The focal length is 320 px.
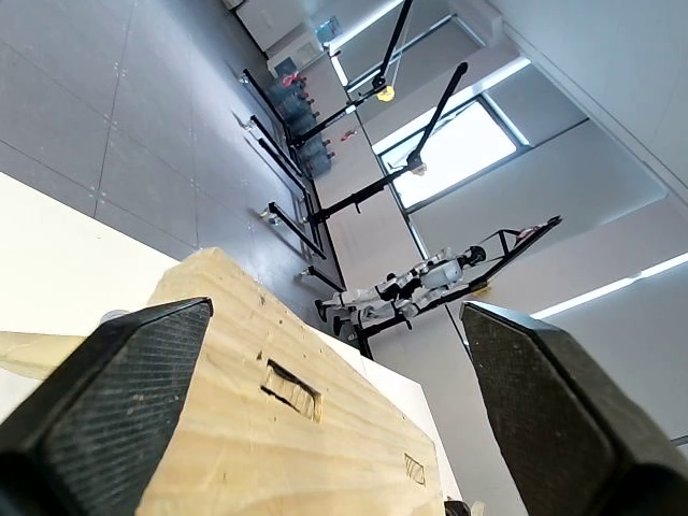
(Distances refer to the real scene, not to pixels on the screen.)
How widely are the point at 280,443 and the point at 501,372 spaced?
12.0 centimetres

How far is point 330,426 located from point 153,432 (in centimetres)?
14.8

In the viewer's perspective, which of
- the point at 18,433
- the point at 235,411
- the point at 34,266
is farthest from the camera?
the point at 34,266

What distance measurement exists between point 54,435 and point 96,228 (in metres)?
0.420

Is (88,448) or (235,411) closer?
(88,448)

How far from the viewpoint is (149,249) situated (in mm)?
437

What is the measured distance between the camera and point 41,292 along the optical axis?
0.983 ft

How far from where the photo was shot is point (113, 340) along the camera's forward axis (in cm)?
6.4

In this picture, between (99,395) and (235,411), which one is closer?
(99,395)

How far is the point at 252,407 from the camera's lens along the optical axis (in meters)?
0.150

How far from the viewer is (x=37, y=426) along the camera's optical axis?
0.162 ft

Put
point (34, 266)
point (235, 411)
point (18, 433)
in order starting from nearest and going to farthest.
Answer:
point (18, 433) → point (235, 411) → point (34, 266)

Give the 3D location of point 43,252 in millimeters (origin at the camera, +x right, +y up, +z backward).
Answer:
(-292, 29, -317)

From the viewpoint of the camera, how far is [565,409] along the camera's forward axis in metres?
0.059

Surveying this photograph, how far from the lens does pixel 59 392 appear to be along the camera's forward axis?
0.177 feet

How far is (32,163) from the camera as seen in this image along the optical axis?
1085 millimetres

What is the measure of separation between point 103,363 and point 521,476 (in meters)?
0.088

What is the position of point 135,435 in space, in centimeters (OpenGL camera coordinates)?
(-4.3, -3.2, -6.8)

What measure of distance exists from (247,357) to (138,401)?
93mm

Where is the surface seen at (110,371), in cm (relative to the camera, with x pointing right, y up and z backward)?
(-4.3, -1.6, -6.0)

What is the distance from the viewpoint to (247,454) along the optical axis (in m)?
0.138

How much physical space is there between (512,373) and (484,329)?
1.6cm

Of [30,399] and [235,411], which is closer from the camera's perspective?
[30,399]
